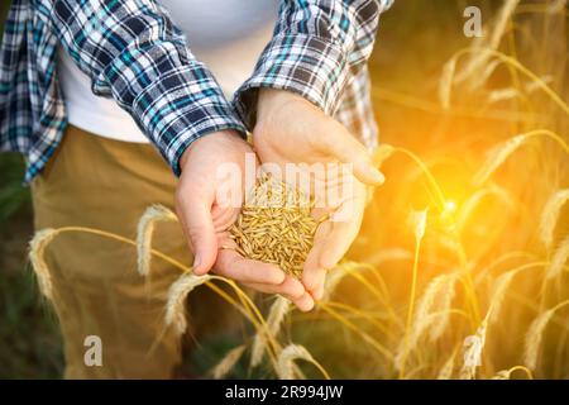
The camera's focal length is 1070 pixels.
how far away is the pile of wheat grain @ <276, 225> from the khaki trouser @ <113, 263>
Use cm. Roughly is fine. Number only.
24
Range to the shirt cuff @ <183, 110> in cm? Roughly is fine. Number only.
110
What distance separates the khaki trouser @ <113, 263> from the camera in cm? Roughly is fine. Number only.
133
